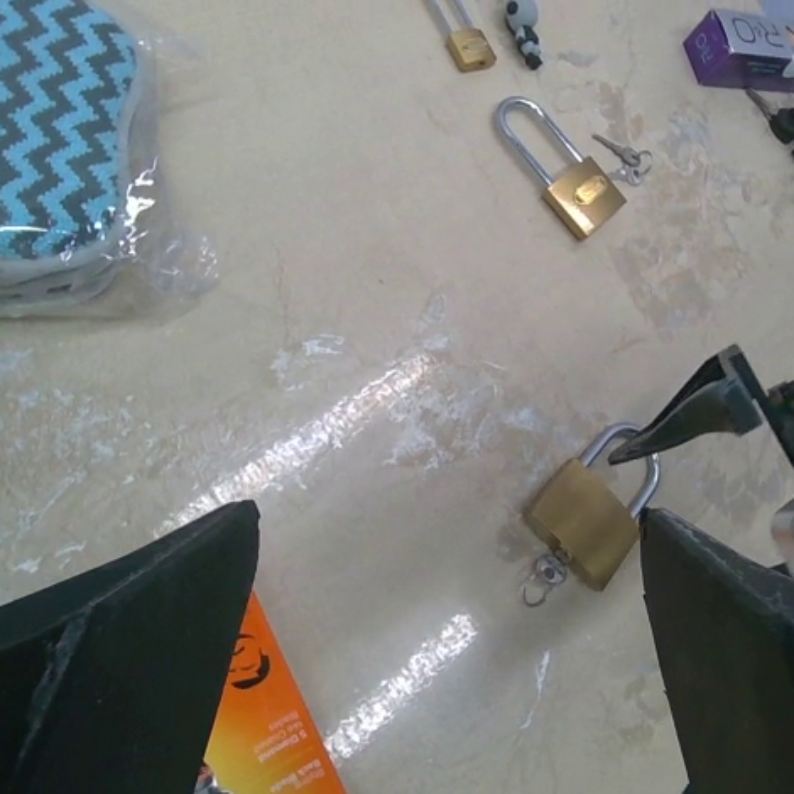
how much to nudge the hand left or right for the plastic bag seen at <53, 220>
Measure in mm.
left: 175
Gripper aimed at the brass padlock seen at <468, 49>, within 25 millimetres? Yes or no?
No
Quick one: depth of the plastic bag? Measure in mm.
280
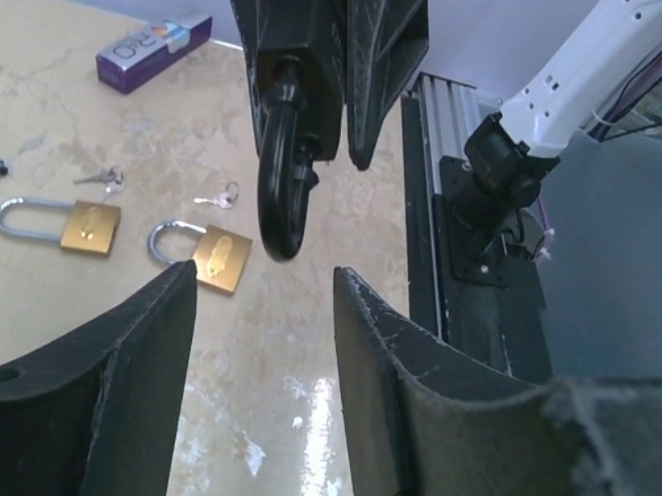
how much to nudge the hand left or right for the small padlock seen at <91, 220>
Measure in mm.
left: 189
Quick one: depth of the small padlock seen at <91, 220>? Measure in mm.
508
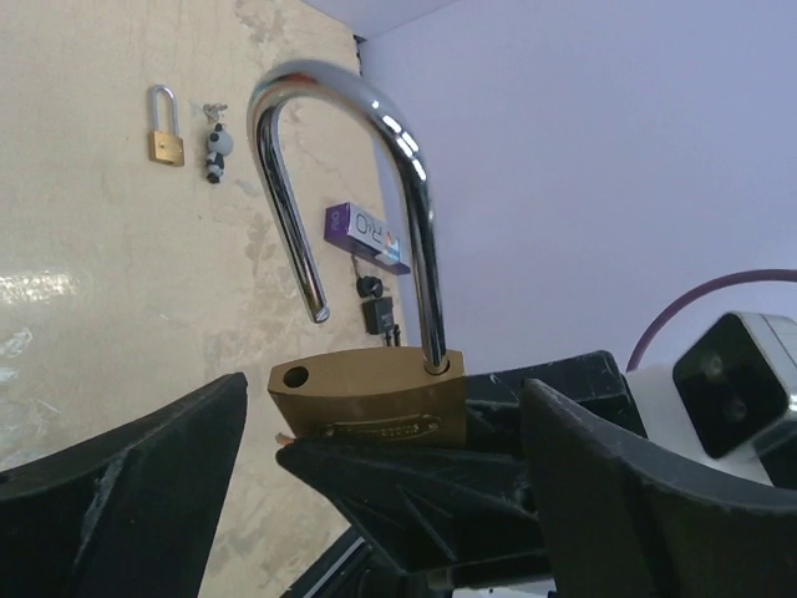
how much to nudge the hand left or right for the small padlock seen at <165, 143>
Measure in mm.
left: 212
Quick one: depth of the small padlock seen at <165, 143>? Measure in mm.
444
